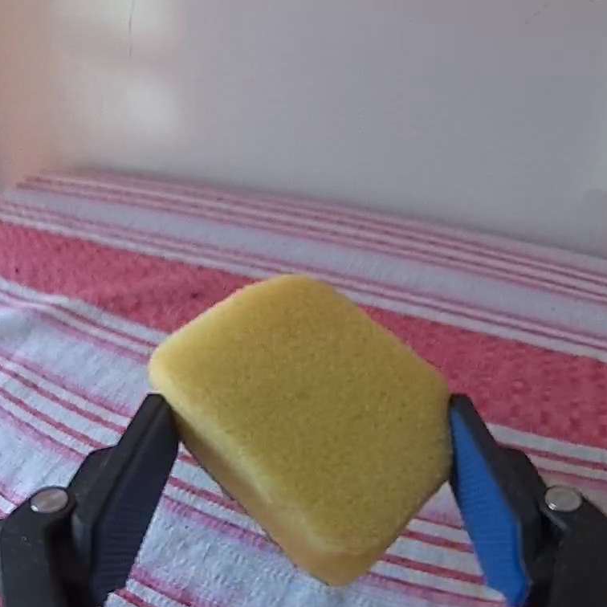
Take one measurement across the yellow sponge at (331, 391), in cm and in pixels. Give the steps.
Actual size: about 5.4 cm
Edges: (227, 492), (391, 334)
Apparent size = sqrt((391 - 227)^2 + (492 - 334)^2) = 228 px
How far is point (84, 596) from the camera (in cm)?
6.1
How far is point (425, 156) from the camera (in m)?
0.286
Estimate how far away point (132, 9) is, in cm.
28.1
